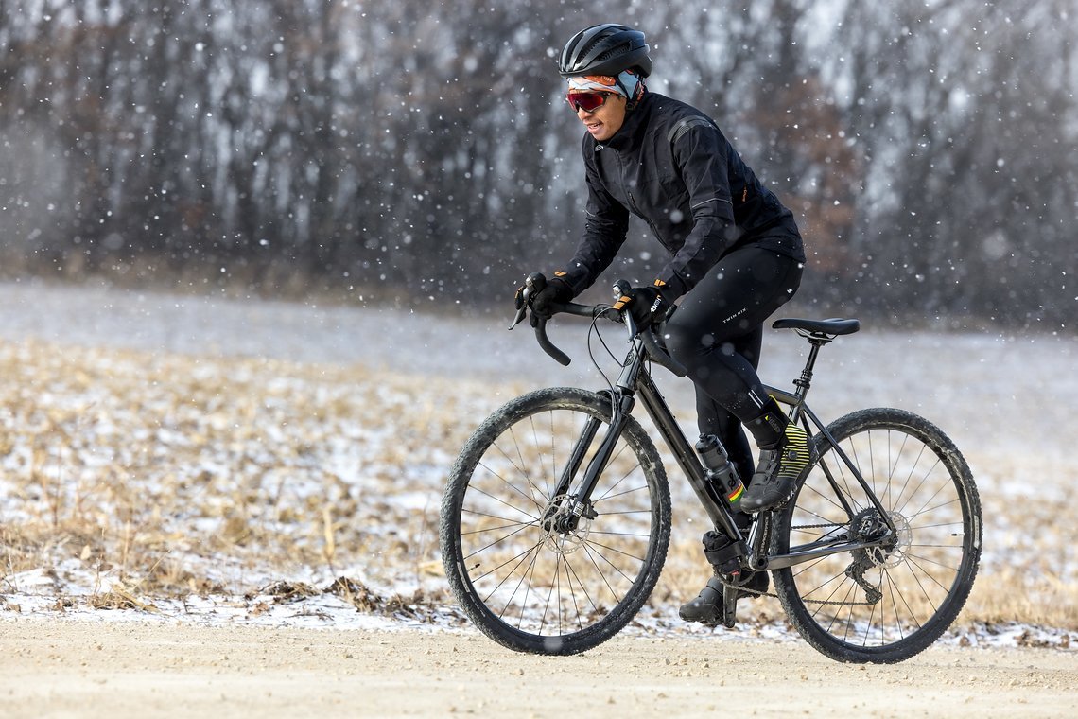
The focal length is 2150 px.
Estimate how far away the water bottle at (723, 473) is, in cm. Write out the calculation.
Edges: (700, 436), (740, 510)
Real span ≈ 30.7 cm
Span in the image = √((740 - 700)² + (510 - 436)²) = 84 px
Distance = focal length × real span / span in the image = 2150 × 30.7 / 84 = 785.8 cm
